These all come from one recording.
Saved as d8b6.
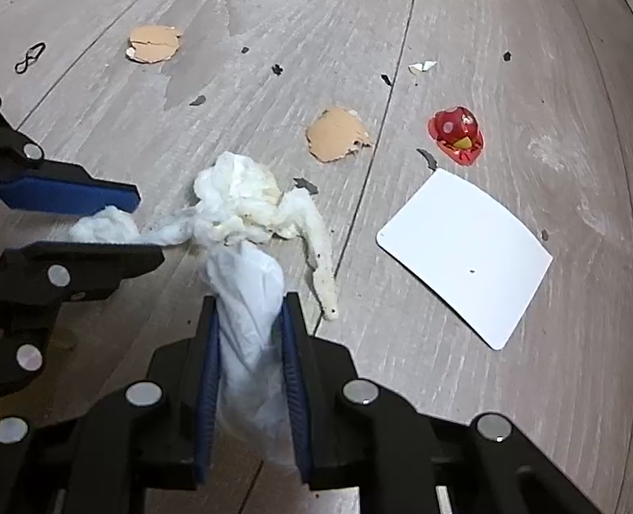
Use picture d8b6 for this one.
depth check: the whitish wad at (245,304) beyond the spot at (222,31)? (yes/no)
No.
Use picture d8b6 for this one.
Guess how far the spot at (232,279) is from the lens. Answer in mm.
111 mm.
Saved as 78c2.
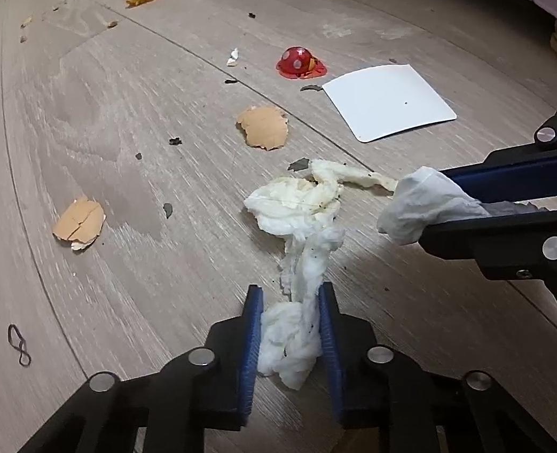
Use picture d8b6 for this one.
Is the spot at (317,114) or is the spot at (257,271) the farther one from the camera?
The spot at (317,114).
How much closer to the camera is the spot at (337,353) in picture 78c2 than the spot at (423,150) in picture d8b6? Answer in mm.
120 mm.
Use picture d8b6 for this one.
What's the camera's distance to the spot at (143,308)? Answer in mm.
150 mm.
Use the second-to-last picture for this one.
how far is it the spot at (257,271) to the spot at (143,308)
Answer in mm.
63 mm.
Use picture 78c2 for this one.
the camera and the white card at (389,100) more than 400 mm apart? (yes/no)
No.
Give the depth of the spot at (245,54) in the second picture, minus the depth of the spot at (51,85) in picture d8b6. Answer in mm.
34 mm.
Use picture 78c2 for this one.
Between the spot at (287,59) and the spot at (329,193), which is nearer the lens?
The spot at (329,193).
